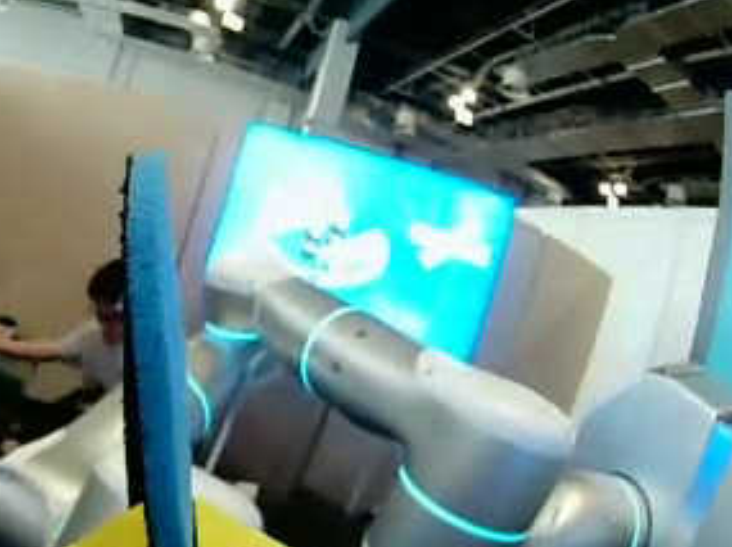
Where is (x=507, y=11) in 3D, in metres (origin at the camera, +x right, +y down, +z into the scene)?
(1.650, -2.624, 5.084)

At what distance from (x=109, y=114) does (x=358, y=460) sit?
186.0 cm

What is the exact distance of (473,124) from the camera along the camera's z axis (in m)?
7.604

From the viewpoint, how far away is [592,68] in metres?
5.258

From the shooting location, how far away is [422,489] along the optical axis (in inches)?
15.16

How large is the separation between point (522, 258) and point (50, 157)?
222.7cm

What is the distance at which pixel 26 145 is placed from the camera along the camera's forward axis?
205.3 centimetres

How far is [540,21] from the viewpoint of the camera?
5.243 metres

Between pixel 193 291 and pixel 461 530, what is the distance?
199.9cm

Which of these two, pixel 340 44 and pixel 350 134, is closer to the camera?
pixel 340 44

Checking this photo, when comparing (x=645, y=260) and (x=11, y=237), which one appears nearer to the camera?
(x=11, y=237)

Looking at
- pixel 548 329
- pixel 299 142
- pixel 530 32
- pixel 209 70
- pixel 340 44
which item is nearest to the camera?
pixel 299 142

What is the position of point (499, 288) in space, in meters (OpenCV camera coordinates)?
(0.629, 0.065, 2.484)

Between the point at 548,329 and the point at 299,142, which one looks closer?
the point at 299,142

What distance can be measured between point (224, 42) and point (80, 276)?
18.937ft

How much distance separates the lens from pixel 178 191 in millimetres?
2188

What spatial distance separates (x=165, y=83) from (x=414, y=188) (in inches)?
233.63

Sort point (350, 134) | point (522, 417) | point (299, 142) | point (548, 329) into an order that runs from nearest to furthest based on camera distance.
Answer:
point (522, 417) < point (299, 142) < point (548, 329) < point (350, 134)

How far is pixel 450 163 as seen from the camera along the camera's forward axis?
776.2 centimetres

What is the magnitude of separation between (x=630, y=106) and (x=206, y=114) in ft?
17.096

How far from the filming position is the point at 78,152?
2102mm

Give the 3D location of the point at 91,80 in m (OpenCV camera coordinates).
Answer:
(-1.178, -0.895, 2.108)

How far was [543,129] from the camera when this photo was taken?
6.734 meters
